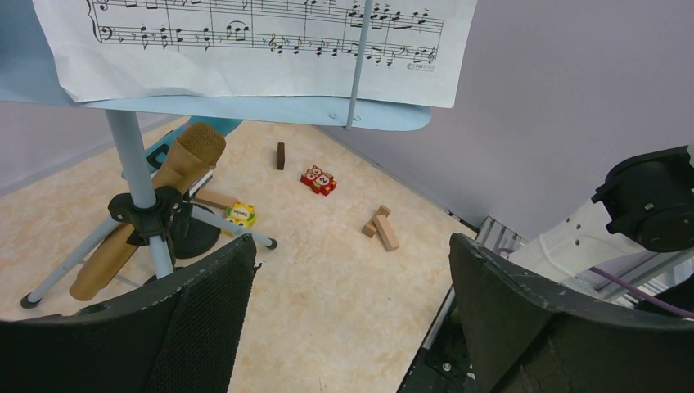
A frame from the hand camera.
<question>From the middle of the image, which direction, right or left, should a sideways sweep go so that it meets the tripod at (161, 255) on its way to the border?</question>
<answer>left</answer>
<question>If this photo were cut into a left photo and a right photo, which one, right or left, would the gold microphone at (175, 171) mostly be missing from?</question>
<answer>right</answer>
